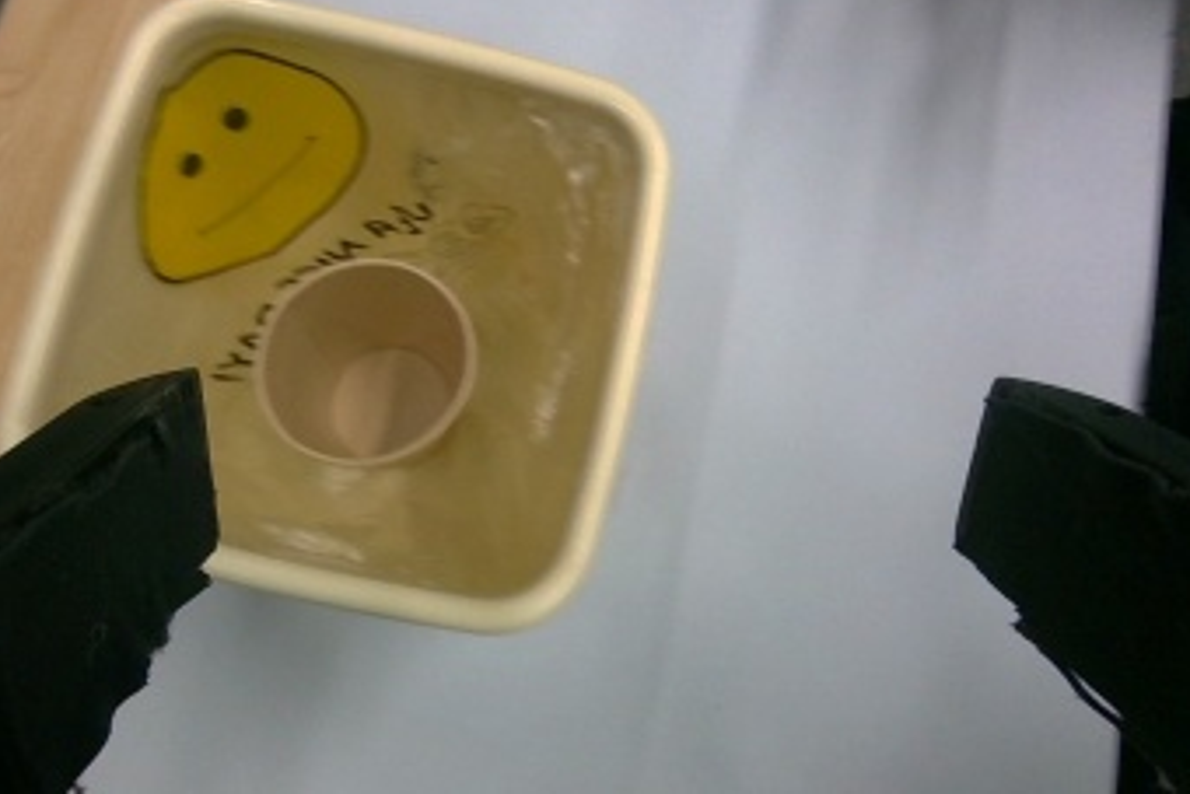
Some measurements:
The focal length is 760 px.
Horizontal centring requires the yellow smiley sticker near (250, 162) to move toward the right.
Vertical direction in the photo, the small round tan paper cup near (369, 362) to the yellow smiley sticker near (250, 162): up.
